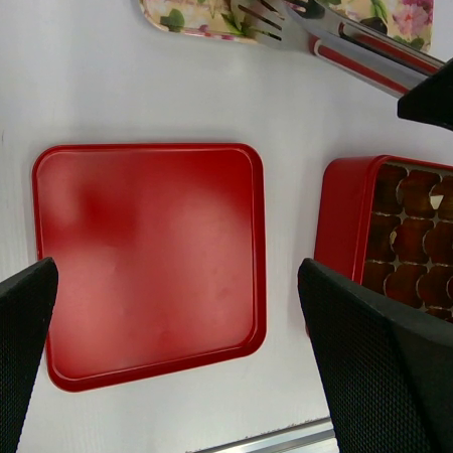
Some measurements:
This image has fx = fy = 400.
Prompt: Cutting the photo along a vertical line between the brown gridded insert and the red lid, which half, left or right, would the red lid end up in?
Response: Left.

Prompt: To keep the brown gridded insert from colliding with the red lid, which sideways direction in the image should it not be moved, right or left?
Response: Left.

Prompt: Which side of centre would the tray near (401,1) appear on in a copy of this photo wrongly mirrored left-to-right twice, left or right?
Response: Right.

